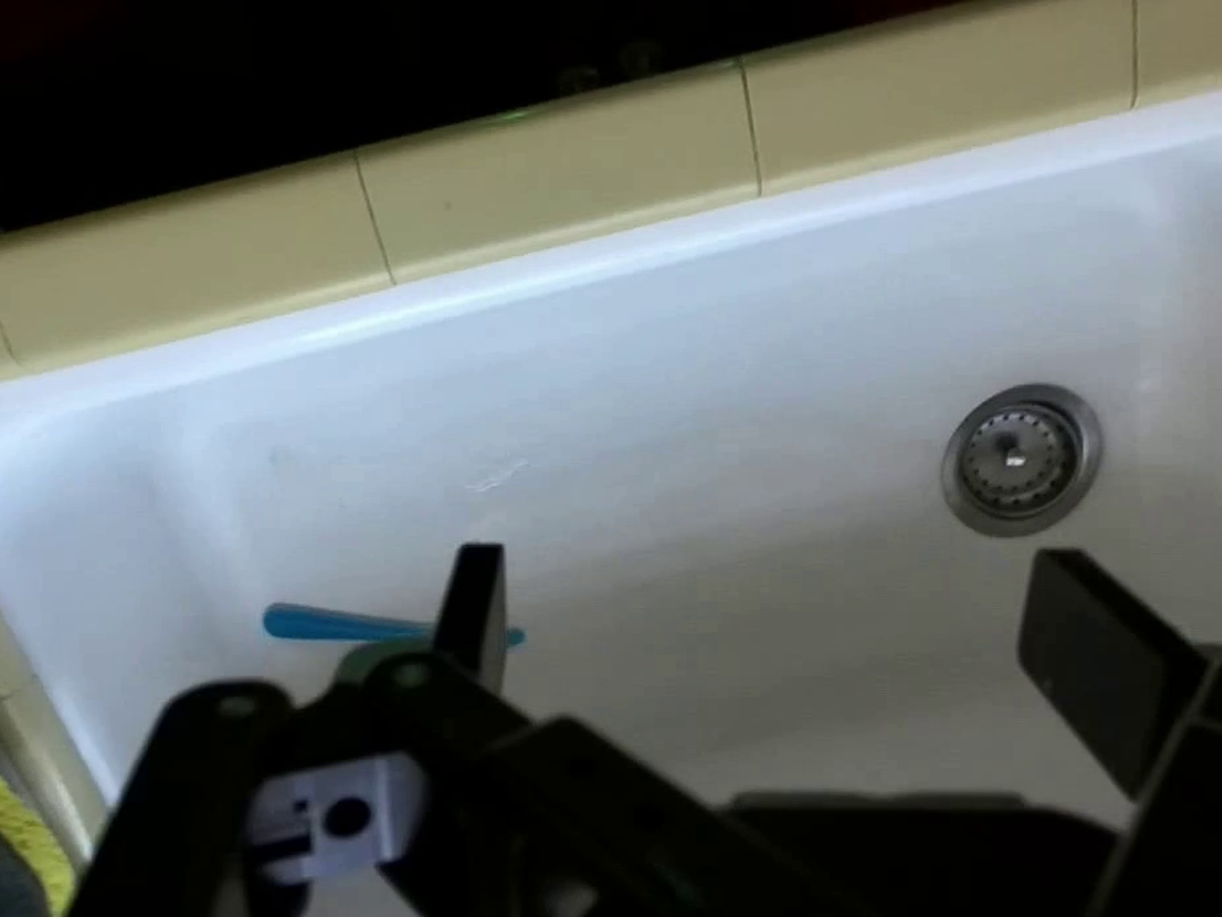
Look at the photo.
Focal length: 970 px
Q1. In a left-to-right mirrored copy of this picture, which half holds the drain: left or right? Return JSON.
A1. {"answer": "left"}

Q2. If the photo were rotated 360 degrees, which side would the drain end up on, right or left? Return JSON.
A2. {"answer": "right"}

